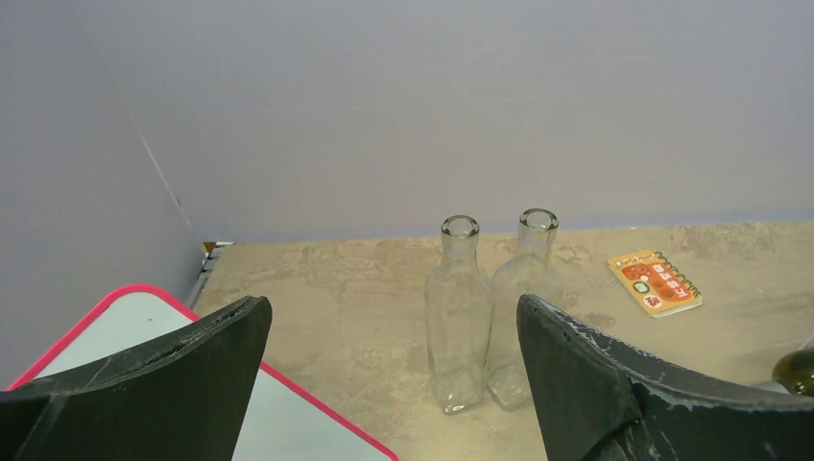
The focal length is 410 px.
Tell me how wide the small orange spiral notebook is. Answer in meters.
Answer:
0.106
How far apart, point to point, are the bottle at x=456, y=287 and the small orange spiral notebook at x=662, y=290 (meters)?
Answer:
0.387
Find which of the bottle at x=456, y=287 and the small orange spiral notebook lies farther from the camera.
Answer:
small orange spiral notebook
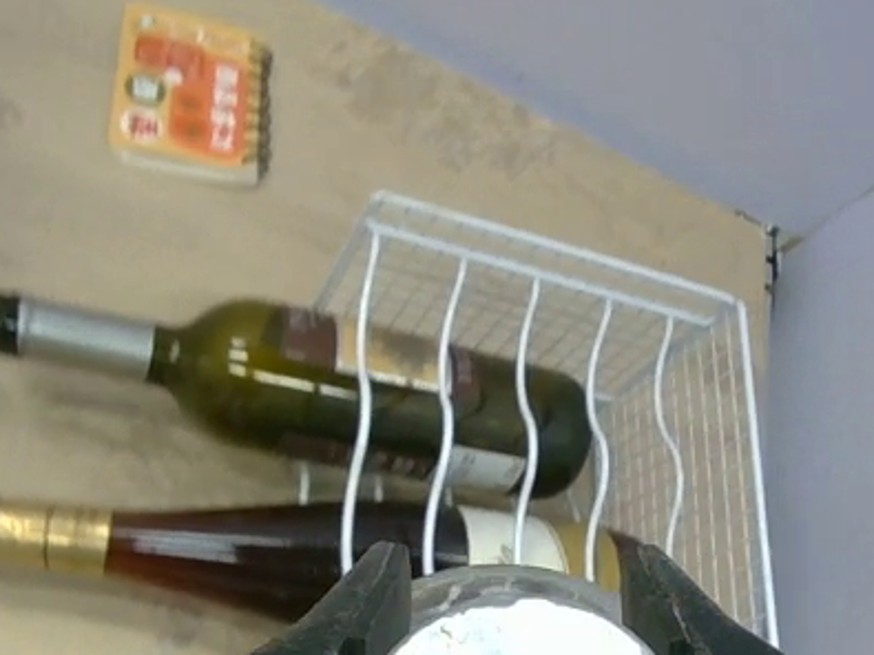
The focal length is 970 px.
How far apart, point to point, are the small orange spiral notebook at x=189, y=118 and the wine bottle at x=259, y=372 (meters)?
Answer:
0.201
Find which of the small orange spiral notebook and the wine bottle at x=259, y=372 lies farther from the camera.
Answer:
small orange spiral notebook
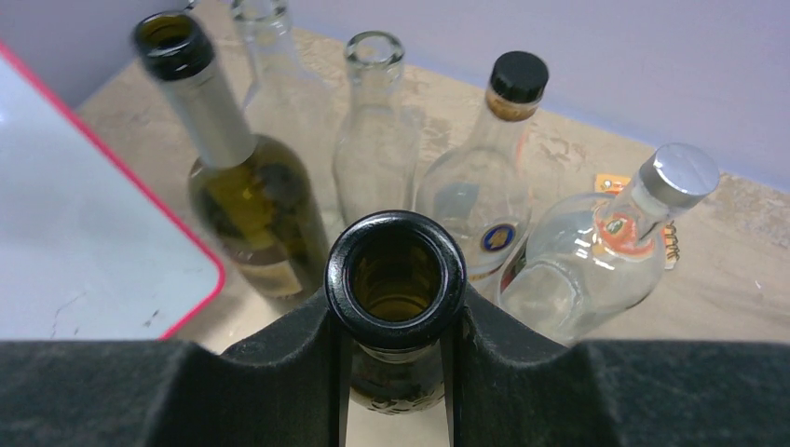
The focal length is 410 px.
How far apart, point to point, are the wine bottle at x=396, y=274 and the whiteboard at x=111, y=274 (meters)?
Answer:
0.302
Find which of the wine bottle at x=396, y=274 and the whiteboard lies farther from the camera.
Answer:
whiteboard
